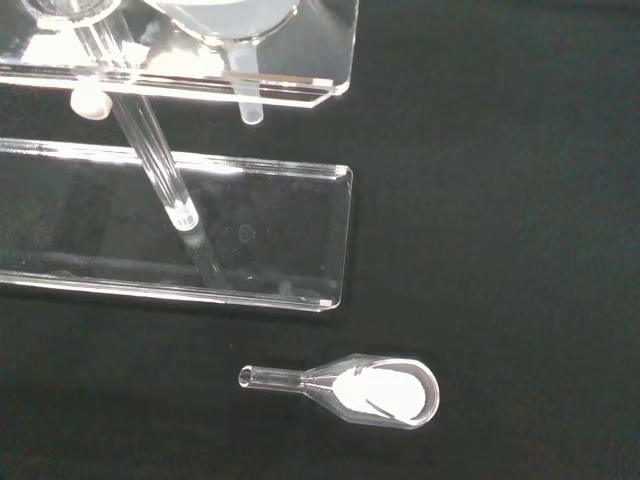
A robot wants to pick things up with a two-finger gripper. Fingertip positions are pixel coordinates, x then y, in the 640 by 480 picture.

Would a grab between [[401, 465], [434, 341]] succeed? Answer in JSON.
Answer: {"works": true}

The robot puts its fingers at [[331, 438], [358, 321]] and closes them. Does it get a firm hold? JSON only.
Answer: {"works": false, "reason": "slips"}

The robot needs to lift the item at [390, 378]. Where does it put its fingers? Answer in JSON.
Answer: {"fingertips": [[350, 322], [424, 468]]}

